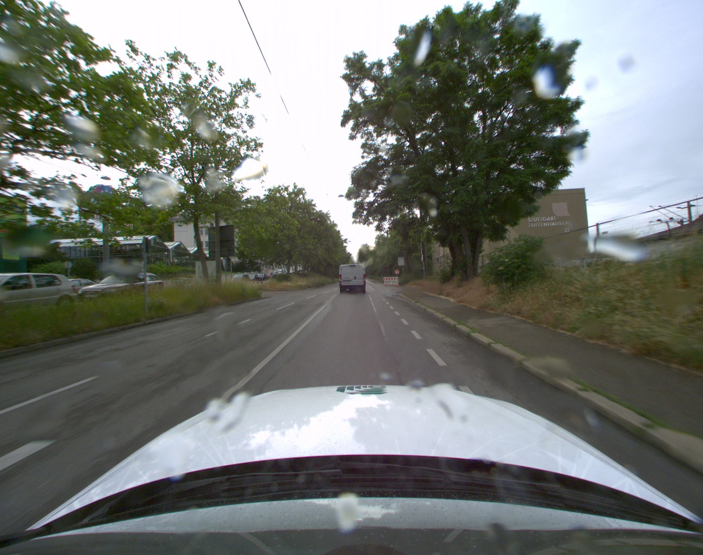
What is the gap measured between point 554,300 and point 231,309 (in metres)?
13.2

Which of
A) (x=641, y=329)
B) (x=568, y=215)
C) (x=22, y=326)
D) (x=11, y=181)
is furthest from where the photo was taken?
(x=568, y=215)

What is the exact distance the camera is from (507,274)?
9846 millimetres

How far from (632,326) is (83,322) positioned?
41.8 ft

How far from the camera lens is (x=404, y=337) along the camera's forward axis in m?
7.03

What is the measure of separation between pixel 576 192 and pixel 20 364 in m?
46.2

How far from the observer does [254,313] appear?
502 inches

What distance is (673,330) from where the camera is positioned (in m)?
4.19

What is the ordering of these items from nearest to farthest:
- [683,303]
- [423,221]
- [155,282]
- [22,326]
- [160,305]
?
[683,303] < [22,326] < [160,305] < [155,282] < [423,221]

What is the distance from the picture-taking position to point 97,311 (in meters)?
9.55

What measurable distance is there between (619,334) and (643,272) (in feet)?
5.57

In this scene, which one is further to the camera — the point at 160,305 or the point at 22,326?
the point at 160,305

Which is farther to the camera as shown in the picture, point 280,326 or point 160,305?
point 160,305

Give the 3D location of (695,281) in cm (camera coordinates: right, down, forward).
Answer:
(646, 7, 557)

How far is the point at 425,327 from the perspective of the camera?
8.21m

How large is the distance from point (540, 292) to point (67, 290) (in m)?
15.7

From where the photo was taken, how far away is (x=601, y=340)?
214 inches

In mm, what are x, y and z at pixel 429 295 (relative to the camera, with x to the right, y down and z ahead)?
(4560, 993, 17503)

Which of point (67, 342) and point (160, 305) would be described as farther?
point (160, 305)

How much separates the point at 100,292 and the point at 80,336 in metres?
3.12

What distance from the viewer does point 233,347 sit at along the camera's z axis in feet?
21.9

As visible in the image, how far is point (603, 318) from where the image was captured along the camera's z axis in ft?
18.0

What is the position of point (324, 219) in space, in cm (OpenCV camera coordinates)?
(-372, -782, 4126)
